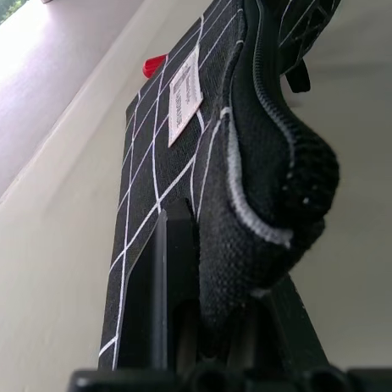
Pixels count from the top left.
**How much deeper does the small white label @ (185, 92) sit in the image than the spot at pixel (198, 309)? A rough figure will do.**
about 0.08 m

**Tell me the distance between the camera and the spot at pixel (67, 6). A rough figure will do.**
about 0.51 m

**How far do you reckon the small white label @ (185, 92) is from the spot at pixel (67, 6)? A rough figure will do.**
about 0.49 m

**Of the spot at pixel (97, 192) and the spot at pixel (260, 111), is the latter farther from the camera? True or false?**
false

**Does the spot at pixel (27, 254) fall at a range of less than 0.47 m from the camera? True or false?**
true

**Out of the spot at pixel (27, 83) and the spot at pixel (133, 208), which is closer in?**
the spot at pixel (133, 208)

